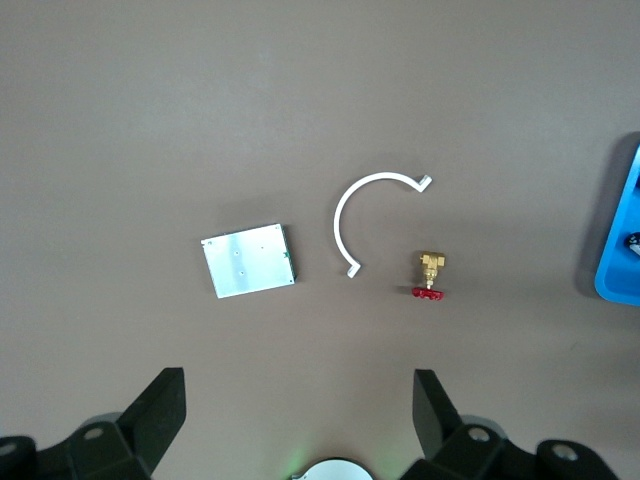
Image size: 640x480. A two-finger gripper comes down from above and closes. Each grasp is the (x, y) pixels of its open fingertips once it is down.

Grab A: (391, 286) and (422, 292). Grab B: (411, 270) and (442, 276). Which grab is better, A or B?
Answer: B

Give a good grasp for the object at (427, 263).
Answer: [[415, 271], [439, 274]]

